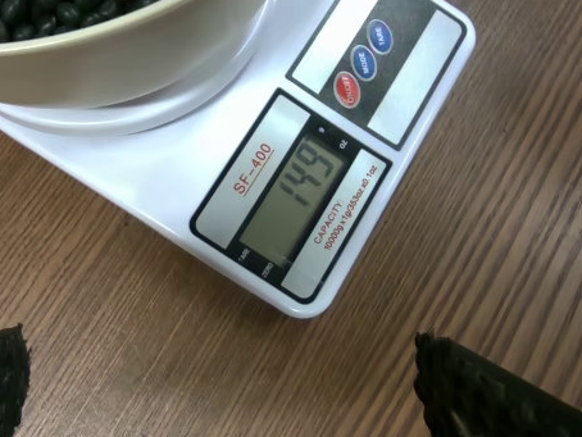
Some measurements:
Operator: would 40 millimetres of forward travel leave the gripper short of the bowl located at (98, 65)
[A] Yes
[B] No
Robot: [B] No
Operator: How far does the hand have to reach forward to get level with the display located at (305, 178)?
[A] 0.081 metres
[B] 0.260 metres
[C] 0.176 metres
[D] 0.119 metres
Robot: [A] 0.081 metres
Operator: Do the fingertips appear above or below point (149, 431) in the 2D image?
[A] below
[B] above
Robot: [B] above
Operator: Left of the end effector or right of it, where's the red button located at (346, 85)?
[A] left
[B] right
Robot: [B] right
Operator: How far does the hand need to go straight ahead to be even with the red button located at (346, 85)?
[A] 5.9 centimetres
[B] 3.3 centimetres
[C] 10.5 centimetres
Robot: [C] 10.5 centimetres
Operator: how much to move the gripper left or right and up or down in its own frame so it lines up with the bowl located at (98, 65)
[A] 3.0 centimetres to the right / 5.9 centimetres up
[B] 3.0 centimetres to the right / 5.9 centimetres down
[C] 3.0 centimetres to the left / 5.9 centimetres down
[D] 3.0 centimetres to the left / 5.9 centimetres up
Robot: [D] 3.0 centimetres to the left / 5.9 centimetres up
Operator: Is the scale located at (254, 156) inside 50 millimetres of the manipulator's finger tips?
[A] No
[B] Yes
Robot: [A] No
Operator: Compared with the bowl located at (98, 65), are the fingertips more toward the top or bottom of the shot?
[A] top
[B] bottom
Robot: [B] bottom
